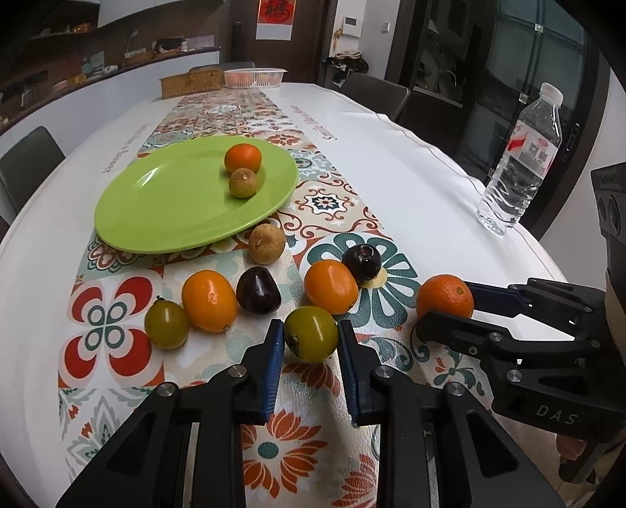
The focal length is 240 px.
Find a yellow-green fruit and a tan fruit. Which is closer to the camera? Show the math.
Yellow-green fruit: pixel (312, 333), depth ≈ 10.7 cm
Tan fruit: pixel (267, 243), depth ≈ 15.6 cm
Comparison: 10.7 < 15.6
Closer to the camera: yellow-green fruit
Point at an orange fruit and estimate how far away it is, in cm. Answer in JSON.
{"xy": [243, 157], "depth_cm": 22.0}
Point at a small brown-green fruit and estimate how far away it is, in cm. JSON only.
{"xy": [243, 182], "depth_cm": 19.5}
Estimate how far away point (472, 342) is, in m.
0.094
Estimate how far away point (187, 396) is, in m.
0.066
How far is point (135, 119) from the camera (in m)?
0.467
